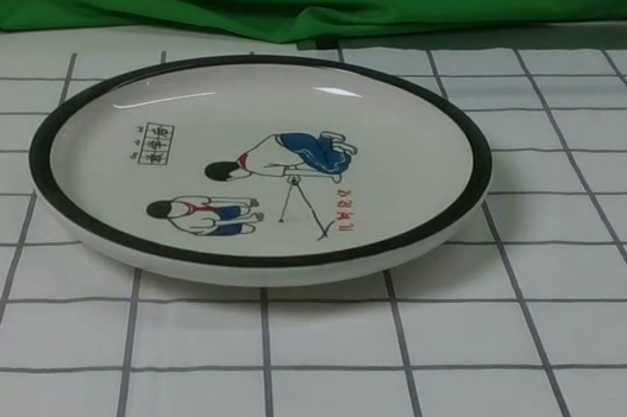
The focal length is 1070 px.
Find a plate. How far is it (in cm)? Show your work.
Pixel: (250, 169)
Edge pixels: (31, 171), (490, 171)
Size in pixels = 490 - 31 = 459 px
Real size ~ 18.1 cm
Distance = focal length * real size / size in pixels = 1070 * 18.1 / 459 = 42.2 cm
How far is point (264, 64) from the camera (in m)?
0.52
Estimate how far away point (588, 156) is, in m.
0.49
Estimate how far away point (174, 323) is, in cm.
37.9
